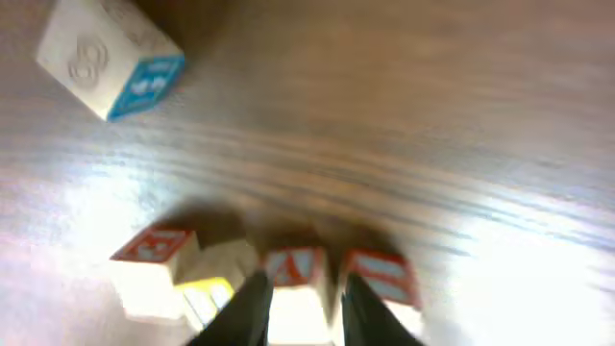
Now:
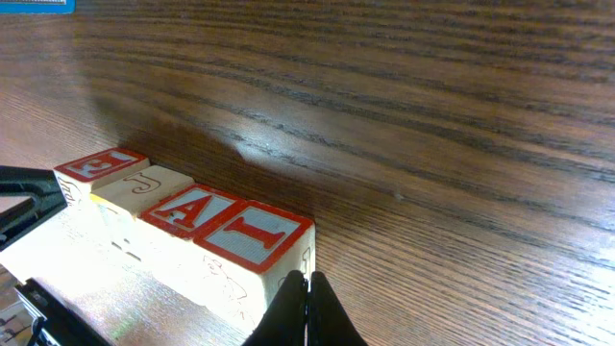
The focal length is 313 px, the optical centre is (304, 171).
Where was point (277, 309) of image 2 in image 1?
on the gripper
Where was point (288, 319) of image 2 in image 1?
on the gripper
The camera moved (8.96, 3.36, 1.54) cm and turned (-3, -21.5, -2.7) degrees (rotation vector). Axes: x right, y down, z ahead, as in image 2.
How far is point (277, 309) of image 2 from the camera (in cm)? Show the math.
Match in image 1: it moves with the camera, so can't triangulate
Depth ~ 6.8 cm
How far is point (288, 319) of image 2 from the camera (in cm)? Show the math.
Match in image 1: it moves with the camera, so can't triangulate
Depth ~ 6.4 cm
